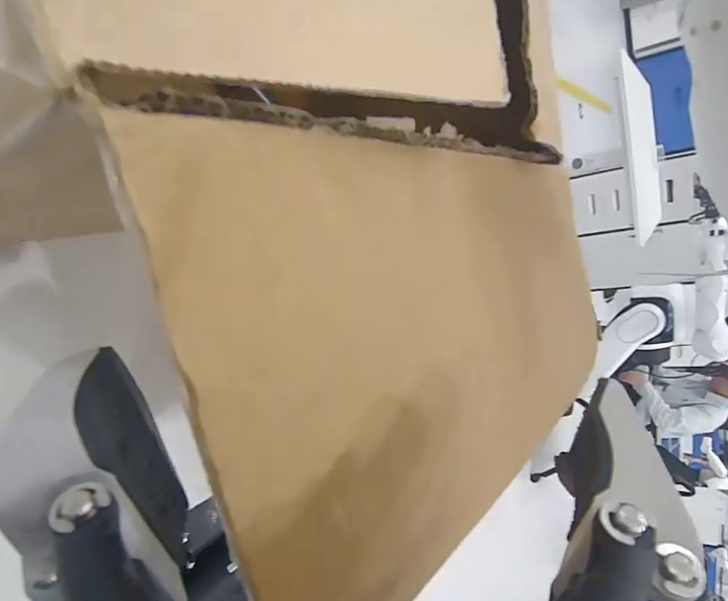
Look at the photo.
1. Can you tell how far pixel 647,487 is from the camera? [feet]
0.3ft
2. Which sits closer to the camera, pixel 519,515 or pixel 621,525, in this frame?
Pixel 621,525
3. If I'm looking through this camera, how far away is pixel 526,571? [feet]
8.0ft
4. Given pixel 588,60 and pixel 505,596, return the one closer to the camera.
Pixel 505,596
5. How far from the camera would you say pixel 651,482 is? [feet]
0.3ft
